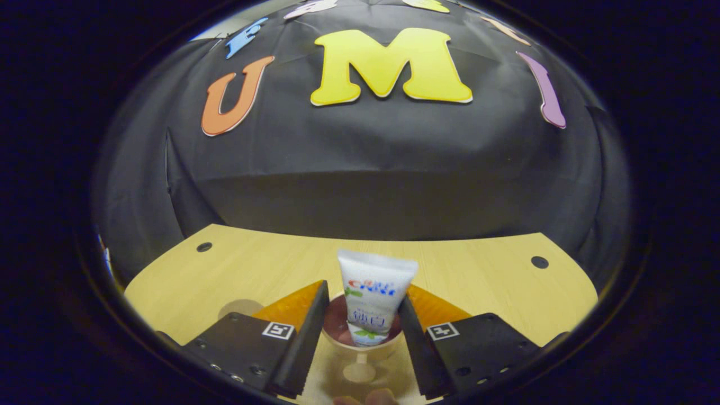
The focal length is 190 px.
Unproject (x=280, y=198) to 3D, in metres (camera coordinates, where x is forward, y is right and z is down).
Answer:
(0.420, -0.200, -0.024)

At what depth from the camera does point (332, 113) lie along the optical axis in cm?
33.6

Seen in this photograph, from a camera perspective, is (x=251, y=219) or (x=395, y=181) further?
(x=251, y=219)

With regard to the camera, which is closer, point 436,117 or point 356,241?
point 436,117

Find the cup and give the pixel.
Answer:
(360, 352)

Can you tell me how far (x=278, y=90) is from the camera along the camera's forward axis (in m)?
0.338

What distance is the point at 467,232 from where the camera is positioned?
0.377 meters

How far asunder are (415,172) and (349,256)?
29.3 centimetres

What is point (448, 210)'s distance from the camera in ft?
1.194

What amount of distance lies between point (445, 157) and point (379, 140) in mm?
138

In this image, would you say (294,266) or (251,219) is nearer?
(294,266)

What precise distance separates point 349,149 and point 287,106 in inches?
8.28

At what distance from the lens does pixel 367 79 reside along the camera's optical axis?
0.299m

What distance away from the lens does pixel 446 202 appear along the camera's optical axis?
0.357m

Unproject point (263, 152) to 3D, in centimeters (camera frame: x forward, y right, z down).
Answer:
(38.8, -24.5, -15.6)

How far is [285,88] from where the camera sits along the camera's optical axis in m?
0.335

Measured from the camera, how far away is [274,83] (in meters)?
0.333

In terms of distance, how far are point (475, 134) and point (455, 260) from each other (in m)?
0.295
